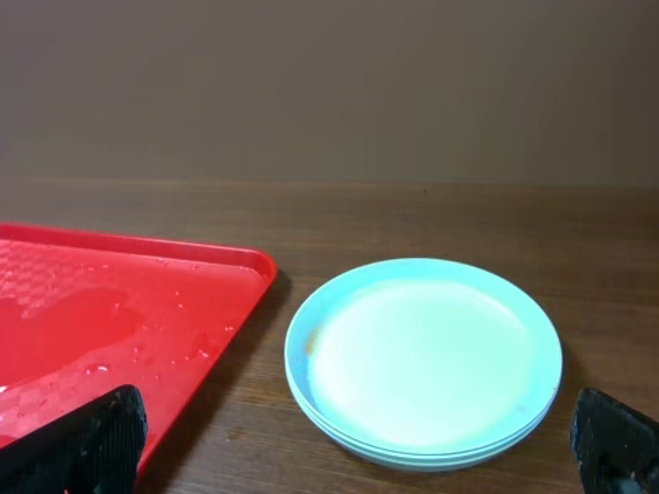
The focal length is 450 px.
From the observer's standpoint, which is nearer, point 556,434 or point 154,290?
point 556,434

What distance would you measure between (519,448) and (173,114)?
0.584 metres

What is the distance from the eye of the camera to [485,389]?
287 millimetres

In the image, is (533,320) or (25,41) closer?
(533,320)

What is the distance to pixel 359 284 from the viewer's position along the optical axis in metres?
0.372

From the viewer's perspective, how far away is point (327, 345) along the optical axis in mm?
330

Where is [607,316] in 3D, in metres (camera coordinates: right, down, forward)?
(0.228, 0.057, 0.348)

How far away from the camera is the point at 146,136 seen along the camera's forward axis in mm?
660

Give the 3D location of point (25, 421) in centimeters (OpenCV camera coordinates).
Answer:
(-20.0, 11.6, 30.6)

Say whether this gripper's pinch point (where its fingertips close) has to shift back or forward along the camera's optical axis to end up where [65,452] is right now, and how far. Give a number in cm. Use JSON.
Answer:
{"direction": "back", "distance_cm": 2.2}

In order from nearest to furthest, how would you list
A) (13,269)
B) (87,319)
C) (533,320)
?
(533,320)
(87,319)
(13,269)

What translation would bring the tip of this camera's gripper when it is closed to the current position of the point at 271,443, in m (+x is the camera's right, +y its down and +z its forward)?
(-0.042, 0.087, 0.182)

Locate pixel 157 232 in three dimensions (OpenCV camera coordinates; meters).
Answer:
(-0.199, -0.017, 0.530)

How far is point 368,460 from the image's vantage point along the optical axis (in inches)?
9.93

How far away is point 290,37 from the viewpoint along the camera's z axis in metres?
0.545

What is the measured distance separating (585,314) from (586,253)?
10.0 cm

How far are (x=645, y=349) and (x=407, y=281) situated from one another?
0.186 meters

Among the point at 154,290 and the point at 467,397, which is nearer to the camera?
the point at 467,397

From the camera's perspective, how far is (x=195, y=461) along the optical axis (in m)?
0.272

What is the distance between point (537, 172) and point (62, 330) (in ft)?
1.814

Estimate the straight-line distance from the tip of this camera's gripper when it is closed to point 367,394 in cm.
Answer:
20.8

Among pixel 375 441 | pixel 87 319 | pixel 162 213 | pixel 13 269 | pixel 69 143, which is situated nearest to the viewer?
pixel 375 441

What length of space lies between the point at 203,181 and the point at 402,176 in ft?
0.942

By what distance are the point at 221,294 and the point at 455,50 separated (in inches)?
14.98

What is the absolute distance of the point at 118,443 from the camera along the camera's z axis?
88 millimetres

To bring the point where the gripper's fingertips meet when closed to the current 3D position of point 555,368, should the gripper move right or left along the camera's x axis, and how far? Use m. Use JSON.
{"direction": "right", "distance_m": 0.137}

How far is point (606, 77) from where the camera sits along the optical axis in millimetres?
490
